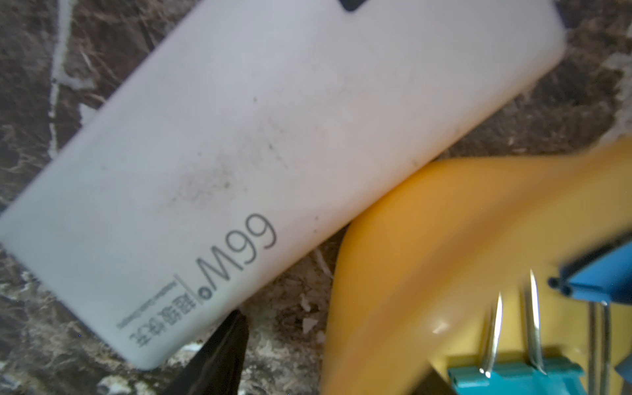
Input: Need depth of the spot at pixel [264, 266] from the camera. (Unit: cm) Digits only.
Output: 6.2
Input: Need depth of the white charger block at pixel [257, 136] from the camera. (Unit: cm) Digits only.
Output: 5.6
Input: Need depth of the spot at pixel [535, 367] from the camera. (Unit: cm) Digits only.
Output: 9.5
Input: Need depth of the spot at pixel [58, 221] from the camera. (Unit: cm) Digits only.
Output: 6.1
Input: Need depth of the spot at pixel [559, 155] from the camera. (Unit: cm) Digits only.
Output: 8.2
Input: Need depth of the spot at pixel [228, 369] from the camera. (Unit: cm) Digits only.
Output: 7.6
